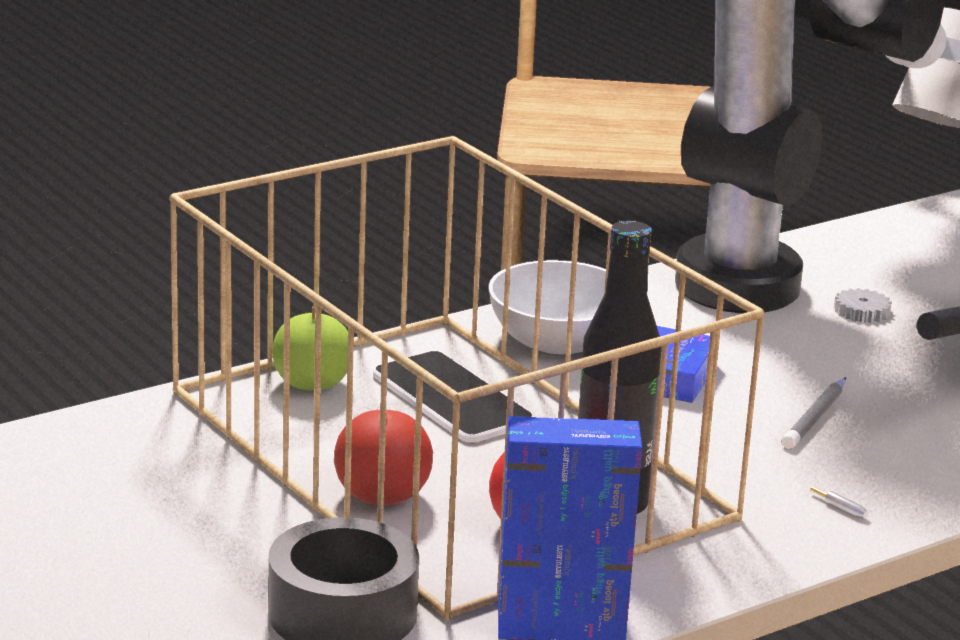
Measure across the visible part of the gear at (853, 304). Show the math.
Actual size: about 5.2 cm
Opposite edges: (834, 302), (890, 308)
Size in pixels = sqrt((890 - 834)^2 + (308 - 302)^2) = 56 px
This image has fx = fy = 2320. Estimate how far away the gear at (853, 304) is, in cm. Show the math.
Depth = focal length * actual size / size in pixels = 2320 * 5.2 / 56 = 215.4 cm
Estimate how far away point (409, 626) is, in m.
1.636
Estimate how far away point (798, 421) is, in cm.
193.3
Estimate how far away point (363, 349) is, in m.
2.046
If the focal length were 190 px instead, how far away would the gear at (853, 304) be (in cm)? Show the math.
Depth = focal length * actual size / size in pixels = 190 * 5.2 / 56 = 17.6 cm
